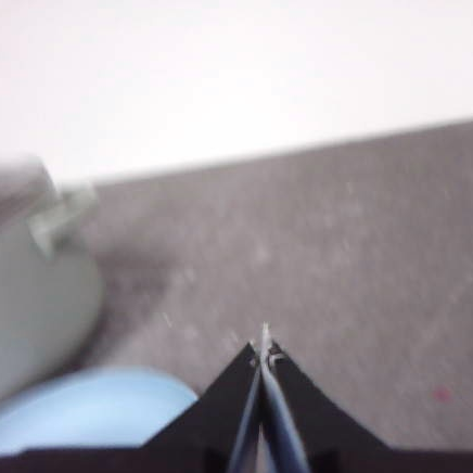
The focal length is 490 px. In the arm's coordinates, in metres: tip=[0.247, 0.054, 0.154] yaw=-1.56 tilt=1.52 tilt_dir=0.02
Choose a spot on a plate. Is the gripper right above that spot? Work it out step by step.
Plate: pixel (71, 424)
Spot straight below the gripper: below the picture
Error right in the picture ≈ -0.157 m
Error up in the picture ≈ 0.144 m
Picture right, in the arm's axes = (cos(yaw), sin(yaw)) = (cos(-1.56), sin(-1.56)) = (0.011, -1.000)
Picture up, in the arm's axes = (-sin(yaw), cos(yaw)) = (1.000, 0.011)
Move = error right * picture right + error up * picture up = -0.157 * (0.011, -1.000) + 0.144 * (1.000, 0.011) = (0.142, 0.159) m
New position = tip + move = (0.247, 0.054) + (0.142, 0.159) = (0.389, 0.213) m
Distance to move = sqrt(0.142^2 + 0.159^2) = 0.213 m
Lined up (within 0.02 m)? 0.213 >= 0.02, so no
